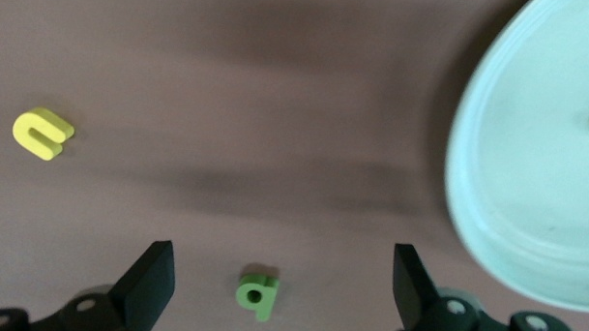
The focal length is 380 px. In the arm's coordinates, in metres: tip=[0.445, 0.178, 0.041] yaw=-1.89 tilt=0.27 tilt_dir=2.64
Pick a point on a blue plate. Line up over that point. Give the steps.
Blue plate: at (534, 172)
Where the gripper would land: (295, 192)
Gap right in the image ≈ 0.124 m
Gap up in the image ≈ 0.017 m
Image right, in the arm's axes = (cos(yaw), sin(yaw)) = (cos(-1.89), sin(-1.89)) = (-0.314, -0.949)
Image up, in the arm's axes = (-sin(yaw), cos(yaw)) = (0.949, -0.314)
Move = gap right × image right + gap up × image up = 0.124 × (-0.314, -0.949) + 0.017 × (0.949, -0.314) = (-0.023, -0.123) m
Goal = tip + move = (0.445, 0.178) + (-0.023, -0.123) = (0.422, 0.055) m
Distance to move = √((-0.023)² + (-0.123)²) = 0.125 m
Lined up before moving (within 0.02 m)? 0.125 ≥ 0.02, so no
